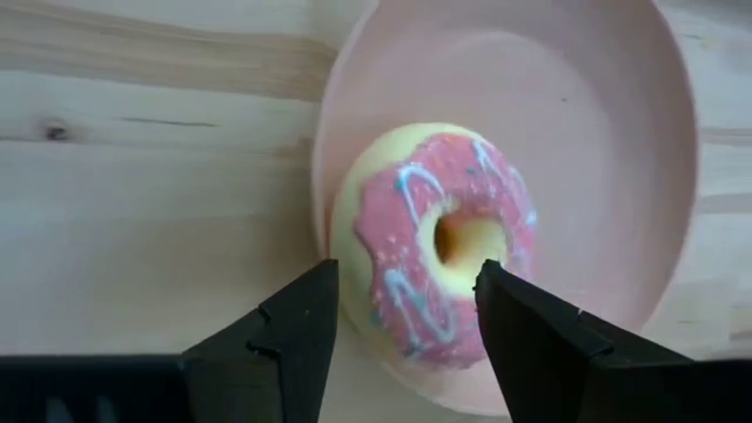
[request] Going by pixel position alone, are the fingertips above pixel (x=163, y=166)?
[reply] No.
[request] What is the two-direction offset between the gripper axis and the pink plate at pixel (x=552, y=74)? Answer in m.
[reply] 0.073 meters to the right / 0.057 meters up.
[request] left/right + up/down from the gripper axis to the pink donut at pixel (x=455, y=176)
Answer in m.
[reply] 0.016 meters to the right / 0.023 meters up.
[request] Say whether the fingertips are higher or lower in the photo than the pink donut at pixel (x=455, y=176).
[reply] Lower.
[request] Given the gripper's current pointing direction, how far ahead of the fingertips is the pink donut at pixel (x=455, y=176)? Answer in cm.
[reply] About 3.2 centimeters.
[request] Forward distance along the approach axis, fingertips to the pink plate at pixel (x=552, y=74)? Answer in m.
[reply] About 0.097 meters.
